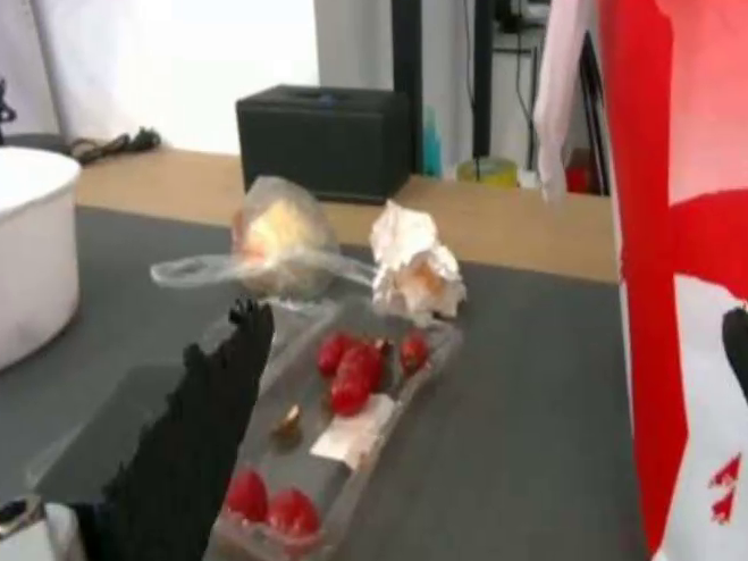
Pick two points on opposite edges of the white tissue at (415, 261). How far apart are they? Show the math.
Physical size ≈ 7.5 cm
Edge pixels: (377, 264), (455, 259)
Size in the image = √((455 - 377)² + (264 - 259)²) = 78 px
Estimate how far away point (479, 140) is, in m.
1.51
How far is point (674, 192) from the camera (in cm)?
21.2
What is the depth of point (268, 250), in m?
0.51
